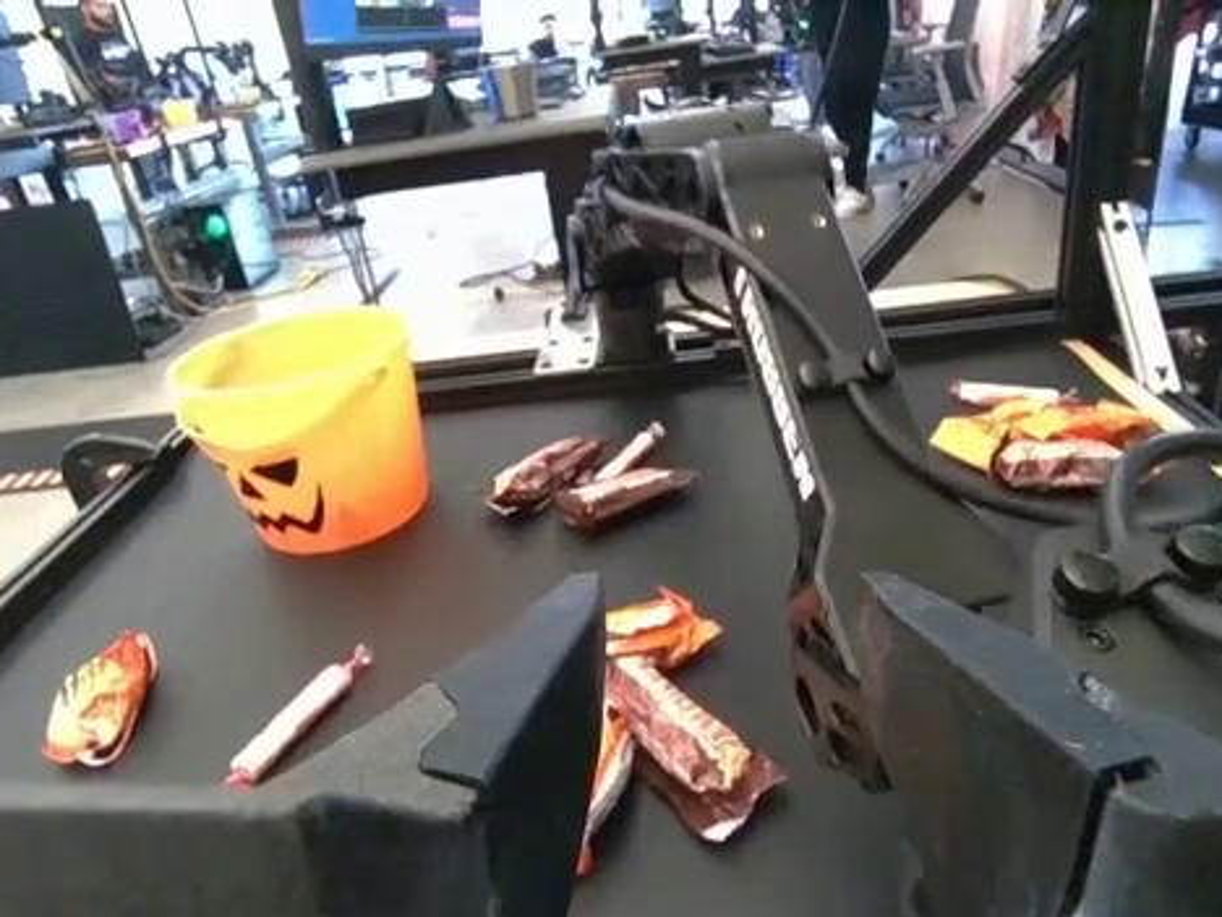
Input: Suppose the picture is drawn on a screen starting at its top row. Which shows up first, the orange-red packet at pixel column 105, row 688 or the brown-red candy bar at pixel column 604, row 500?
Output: the brown-red candy bar
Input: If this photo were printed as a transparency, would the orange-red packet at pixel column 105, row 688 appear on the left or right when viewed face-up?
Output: left
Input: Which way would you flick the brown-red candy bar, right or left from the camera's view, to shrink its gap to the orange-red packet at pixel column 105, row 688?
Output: left
